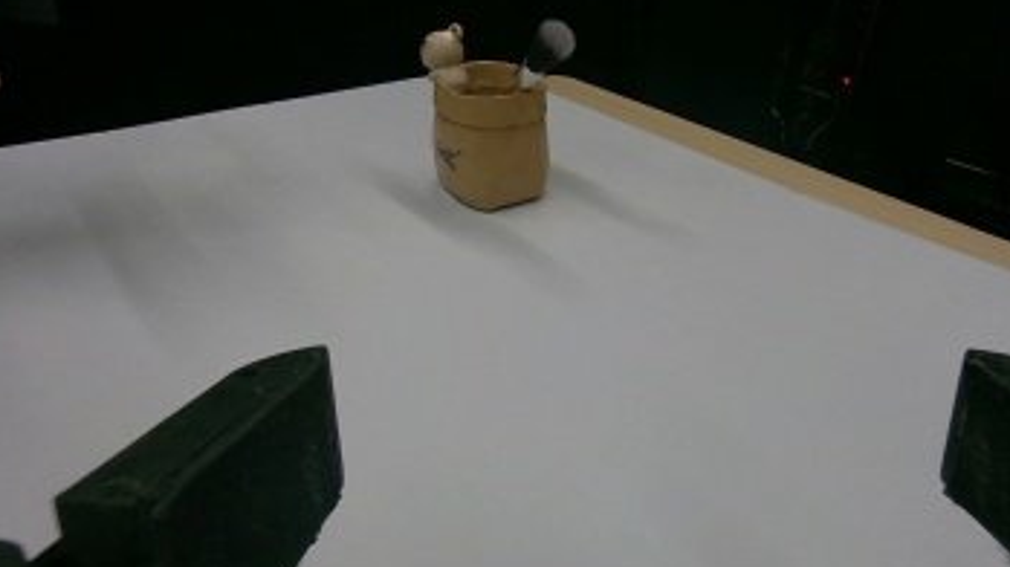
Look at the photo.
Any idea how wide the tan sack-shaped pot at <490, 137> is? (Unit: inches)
2.8

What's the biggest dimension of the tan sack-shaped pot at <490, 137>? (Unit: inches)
4.0

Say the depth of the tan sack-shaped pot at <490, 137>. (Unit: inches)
15.3

